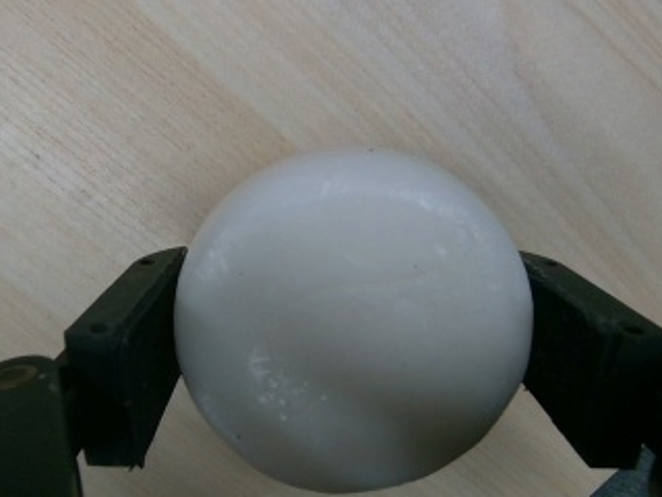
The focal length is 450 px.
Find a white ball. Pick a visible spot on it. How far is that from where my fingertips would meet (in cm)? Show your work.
Where the fingertips would meet: at (338, 274), depth ≈ 11.2 cm
White ball: at (354, 303), depth ≈ 7.2 cm
Forward = object depth - fingertip depth = 7.2 - 11.2 = -4.0 cm
Right of the fingertips ≈ -0.1 cm
Down from the fingertips ≈ 0.2 cm
Total distance = √(forward² + right² + down²) = √((-4.0)² + (-0.1)² + 0.2²) = 4.0 cm
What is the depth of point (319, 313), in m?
0.07
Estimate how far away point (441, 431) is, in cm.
7.6
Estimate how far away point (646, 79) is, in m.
0.12
